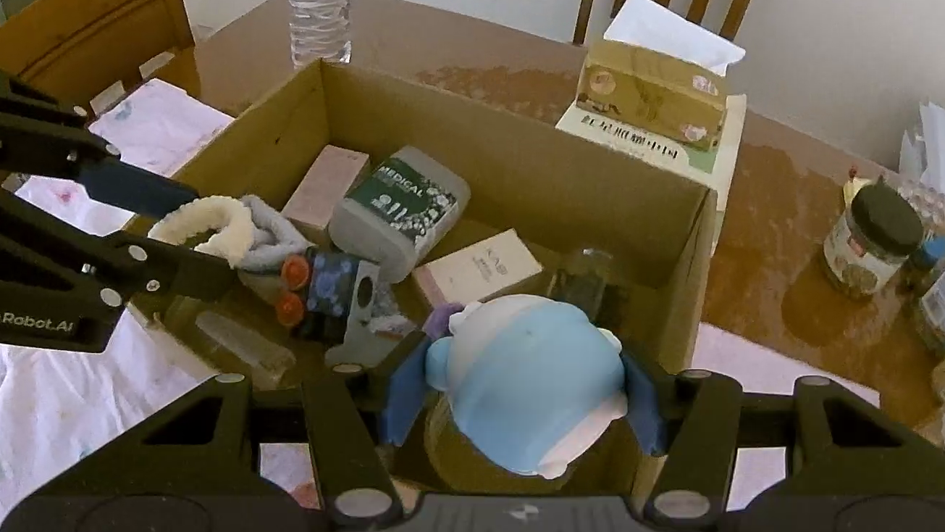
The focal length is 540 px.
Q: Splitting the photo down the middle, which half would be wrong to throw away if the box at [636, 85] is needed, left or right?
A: Right
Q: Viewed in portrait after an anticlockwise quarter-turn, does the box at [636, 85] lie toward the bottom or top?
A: Top
